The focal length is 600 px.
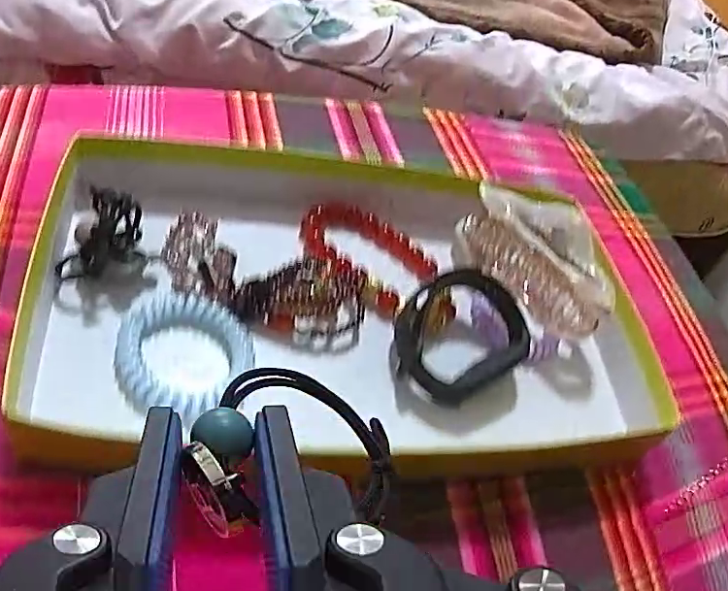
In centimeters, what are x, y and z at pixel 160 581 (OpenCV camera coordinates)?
(-2.6, 4.1, 7.3)

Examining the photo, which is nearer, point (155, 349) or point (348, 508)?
point (348, 508)

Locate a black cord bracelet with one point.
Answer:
(306, 401)

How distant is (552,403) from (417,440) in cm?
7.9

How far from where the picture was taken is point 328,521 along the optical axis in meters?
0.086

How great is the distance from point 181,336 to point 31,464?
0.261 ft

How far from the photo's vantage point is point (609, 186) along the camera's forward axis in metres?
0.440

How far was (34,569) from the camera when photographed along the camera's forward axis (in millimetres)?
65

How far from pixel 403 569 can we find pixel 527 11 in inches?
39.11

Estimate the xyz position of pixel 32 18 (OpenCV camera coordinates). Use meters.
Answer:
(-0.319, -0.281, 0.482)

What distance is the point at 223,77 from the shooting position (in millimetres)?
575

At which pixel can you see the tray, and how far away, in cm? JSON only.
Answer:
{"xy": [326, 450], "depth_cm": 19.0}

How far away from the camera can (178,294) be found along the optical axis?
23.6 cm

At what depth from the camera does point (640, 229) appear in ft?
1.358

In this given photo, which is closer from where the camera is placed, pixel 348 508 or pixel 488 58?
pixel 348 508

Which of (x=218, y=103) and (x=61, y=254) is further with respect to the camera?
(x=218, y=103)

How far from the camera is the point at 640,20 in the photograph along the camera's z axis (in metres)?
1.047

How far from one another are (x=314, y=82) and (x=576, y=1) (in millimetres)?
762

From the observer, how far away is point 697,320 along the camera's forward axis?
1.209 ft
